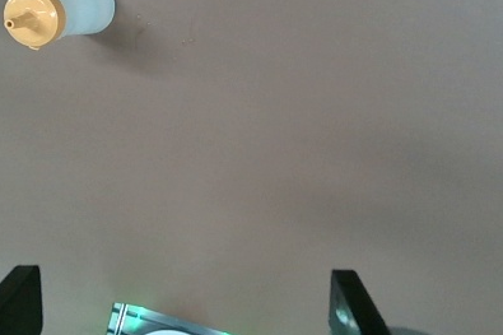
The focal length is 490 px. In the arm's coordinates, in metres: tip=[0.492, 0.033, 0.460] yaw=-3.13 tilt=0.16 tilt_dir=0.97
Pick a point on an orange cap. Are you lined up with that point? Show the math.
Orange cap: at (33, 12)
Going straight down, the gripper lands at: (243, 57)
Gap right in the picture: about -0.185 m
Gap up in the picture: about 0.069 m
Picture right, in the arm's axes = (cos(yaw), sin(yaw)) = (cos(-3.13), sin(-3.13)) = (-1.000, -0.012)
Picture up, in the arm's axes = (-sin(yaw), cos(yaw)) = (0.012, -1.000)
Move = gap right * picture right + gap up * picture up = -0.185 * (-1.000, -0.012) + 0.069 * (0.012, -1.000) = (0.186, -0.067) m
Goal = tip + move = (0.492, 0.033) + (0.186, -0.067) = (0.678, -0.034) m
Length of the move = sqrt(0.186^2 + (-0.067)^2) = 0.198 m
Lined up (within 0.02 m)? 0.198 >= 0.02, so no
